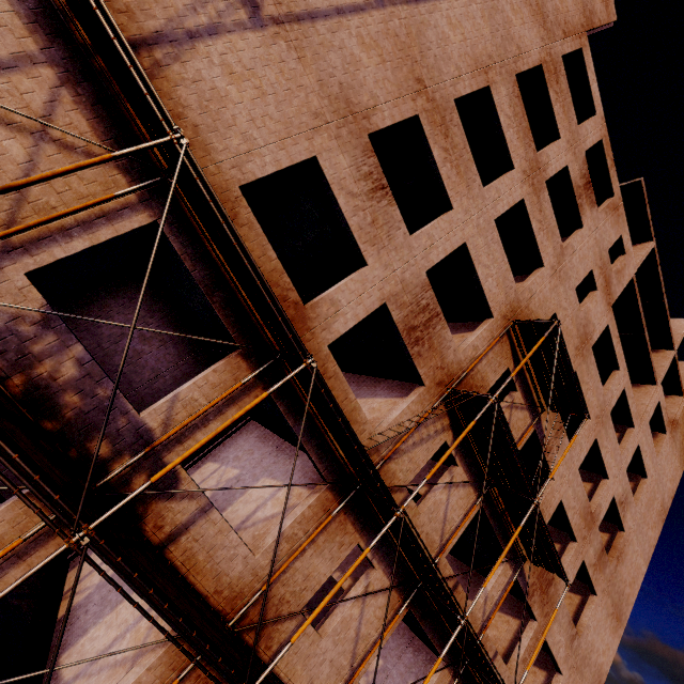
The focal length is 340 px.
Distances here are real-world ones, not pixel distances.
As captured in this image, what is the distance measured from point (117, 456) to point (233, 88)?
7603mm

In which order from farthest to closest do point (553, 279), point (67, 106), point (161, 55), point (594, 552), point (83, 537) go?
point (594, 552) → point (553, 279) → point (161, 55) → point (67, 106) → point (83, 537)

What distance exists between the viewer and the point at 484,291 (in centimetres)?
1173

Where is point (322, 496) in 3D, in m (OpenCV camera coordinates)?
(-0.48, 3.78, 8.38)

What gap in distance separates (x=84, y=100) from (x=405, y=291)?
7799mm

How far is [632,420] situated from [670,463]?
24.8 ft

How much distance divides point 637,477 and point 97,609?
2768 centimetres

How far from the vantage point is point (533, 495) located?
1033cm

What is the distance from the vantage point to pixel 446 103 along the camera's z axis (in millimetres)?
10586

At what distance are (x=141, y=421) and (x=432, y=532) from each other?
8857 millimetres

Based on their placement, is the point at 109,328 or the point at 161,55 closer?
the point at 161,55

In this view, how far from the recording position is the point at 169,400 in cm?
654

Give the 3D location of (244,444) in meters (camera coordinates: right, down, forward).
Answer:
(-3.90, 4.07, 13.63)

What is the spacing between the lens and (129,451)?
620 cm

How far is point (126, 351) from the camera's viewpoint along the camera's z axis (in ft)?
15.2

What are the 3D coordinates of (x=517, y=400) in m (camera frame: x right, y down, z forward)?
(6.63, 2.20, 12.90)

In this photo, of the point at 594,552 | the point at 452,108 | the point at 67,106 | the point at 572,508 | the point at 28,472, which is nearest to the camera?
the point at 28,472

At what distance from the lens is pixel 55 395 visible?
18.5 feet

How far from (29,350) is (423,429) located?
9.18 metres

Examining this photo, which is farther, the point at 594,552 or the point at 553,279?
the point at 594,552

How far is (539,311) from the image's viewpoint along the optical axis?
13.6 metres

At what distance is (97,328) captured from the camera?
490 inches

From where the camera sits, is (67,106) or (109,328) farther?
(109,328)
